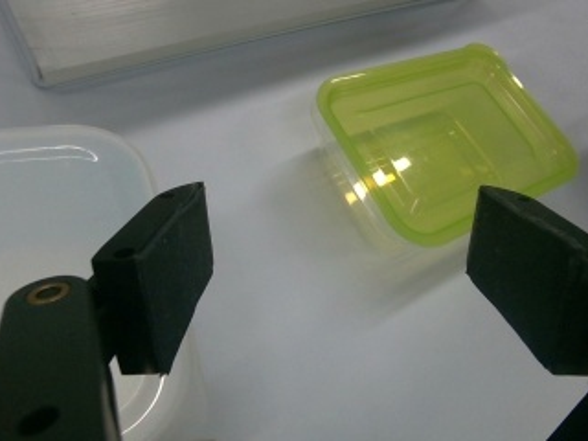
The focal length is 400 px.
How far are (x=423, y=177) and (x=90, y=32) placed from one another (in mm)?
214

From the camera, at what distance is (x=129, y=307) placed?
0.247 feet

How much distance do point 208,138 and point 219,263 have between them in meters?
0.080

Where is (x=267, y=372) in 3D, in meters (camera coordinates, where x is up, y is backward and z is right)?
(-0.073, -0.193, -0.013)

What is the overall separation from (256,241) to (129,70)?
0.446 ft

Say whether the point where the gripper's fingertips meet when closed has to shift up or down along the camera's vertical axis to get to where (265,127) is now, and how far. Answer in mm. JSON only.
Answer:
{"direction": "up", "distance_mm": 55}

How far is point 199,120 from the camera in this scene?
25.0cm

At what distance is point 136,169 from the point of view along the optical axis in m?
0.157

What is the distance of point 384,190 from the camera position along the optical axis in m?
0.199

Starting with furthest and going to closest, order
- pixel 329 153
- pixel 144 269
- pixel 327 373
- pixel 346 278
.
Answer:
pixel 329 153, pixel 346 278, pixel 327 373, pixel 144 269

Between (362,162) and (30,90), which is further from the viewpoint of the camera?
(30,90)

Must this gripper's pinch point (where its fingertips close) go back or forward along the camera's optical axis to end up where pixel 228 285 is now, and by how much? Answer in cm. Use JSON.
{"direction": "forward", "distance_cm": 10.1}

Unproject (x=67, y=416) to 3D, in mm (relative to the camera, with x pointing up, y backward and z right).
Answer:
(-24, -50, -28)

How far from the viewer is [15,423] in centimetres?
4.9

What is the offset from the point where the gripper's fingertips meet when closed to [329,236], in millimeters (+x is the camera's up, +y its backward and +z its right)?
(-14, -127, 11)

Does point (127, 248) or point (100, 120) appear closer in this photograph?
point (127, 248)

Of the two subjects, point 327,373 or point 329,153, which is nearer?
point 327,373

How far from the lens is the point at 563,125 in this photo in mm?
331

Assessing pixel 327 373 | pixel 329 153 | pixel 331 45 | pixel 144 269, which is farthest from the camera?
pixel 331 45

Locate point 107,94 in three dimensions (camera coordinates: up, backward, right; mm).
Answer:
(75, -243, -111)

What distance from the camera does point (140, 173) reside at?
0.514ft

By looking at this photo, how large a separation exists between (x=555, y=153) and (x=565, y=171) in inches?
0.52

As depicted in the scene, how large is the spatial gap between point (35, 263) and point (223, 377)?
10.3 cm

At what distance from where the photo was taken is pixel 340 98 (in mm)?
226

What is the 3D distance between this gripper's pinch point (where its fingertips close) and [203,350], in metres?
0.119

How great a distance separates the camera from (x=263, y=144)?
252 mm
